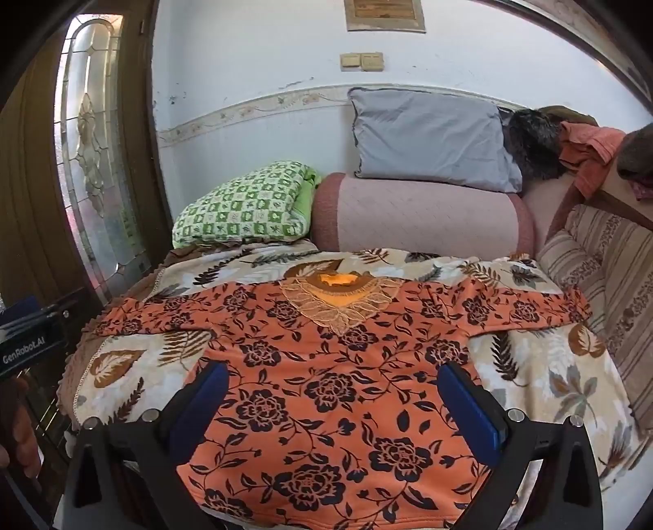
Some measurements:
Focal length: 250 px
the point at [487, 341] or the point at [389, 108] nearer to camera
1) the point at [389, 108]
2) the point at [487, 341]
2

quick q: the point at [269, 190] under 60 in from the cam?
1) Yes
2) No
1

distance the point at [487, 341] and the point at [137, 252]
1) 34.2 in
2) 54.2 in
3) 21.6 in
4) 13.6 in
2

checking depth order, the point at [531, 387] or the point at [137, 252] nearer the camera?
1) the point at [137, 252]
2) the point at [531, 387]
2

